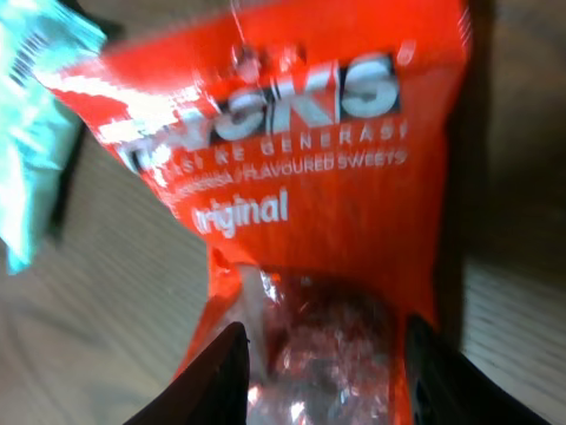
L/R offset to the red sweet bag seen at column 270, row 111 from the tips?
left by 0.012 m

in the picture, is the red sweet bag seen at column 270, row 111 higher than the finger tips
yes

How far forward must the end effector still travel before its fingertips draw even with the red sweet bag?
0.030 m

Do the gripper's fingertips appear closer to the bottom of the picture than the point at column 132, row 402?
no

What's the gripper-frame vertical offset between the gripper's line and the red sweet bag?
up by 0.053 m

